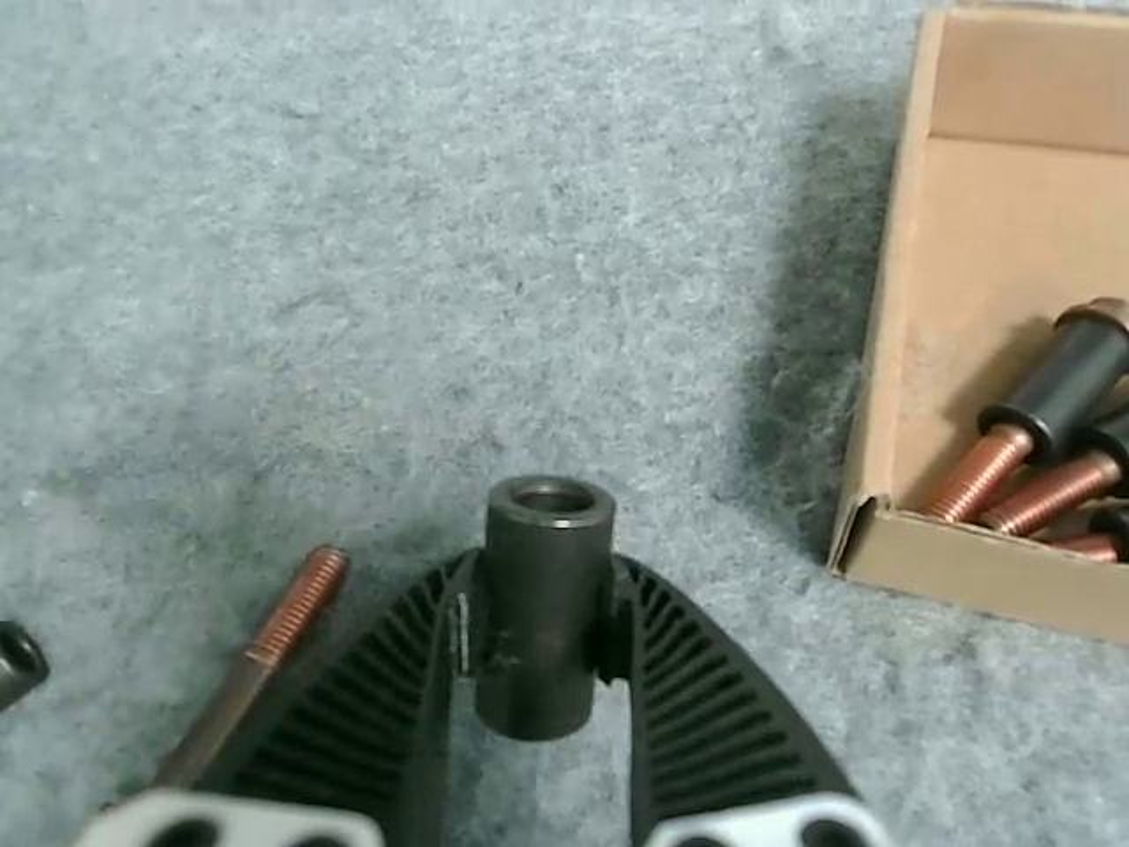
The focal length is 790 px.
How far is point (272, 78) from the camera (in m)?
0.286
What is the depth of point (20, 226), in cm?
25.6
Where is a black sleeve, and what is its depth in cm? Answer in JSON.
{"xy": [549, 593], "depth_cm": 11.9}
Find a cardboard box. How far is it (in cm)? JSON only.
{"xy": [1006, 230], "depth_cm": 21.3}
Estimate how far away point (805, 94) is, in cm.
25.4
